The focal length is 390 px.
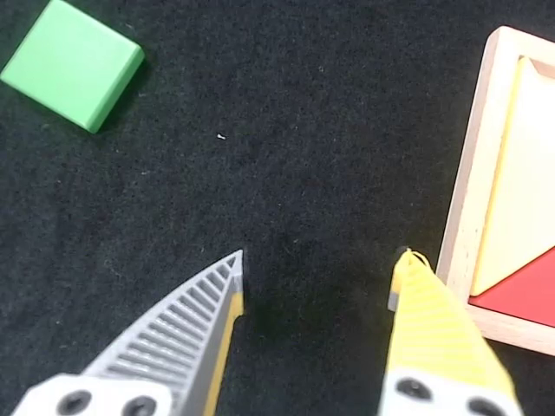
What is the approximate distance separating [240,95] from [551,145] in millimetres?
126

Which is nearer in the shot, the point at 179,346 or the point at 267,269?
the point at 179,346

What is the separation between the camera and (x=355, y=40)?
0.524 feet

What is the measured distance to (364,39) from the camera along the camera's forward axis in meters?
0.160

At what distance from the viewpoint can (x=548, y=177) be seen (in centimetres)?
15.7

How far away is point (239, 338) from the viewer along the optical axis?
0.471ft

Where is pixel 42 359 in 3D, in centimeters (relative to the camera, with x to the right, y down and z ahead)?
(-7.8, 5.4, 13.7)

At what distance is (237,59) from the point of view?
0.154 metres

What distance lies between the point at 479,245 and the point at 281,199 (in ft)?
0.251

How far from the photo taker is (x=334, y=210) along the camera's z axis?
0.151m

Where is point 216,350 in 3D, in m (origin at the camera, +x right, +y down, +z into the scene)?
(-0.013, 0.036, 0.097)

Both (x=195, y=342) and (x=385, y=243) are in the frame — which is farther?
(x=385, y=243)

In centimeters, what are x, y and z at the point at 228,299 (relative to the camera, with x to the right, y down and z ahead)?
(-1.1, 2.7, 10.9)

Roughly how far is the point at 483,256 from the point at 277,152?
3.46 inches

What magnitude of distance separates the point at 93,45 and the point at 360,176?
0.359 feet

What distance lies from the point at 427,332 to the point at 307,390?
66mm

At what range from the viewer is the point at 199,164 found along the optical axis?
0.149 meters

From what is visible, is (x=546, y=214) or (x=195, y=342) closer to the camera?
(x=195, y=342)

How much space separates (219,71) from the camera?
0.153m

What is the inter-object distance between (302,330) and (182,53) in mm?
115

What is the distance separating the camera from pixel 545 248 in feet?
0.505
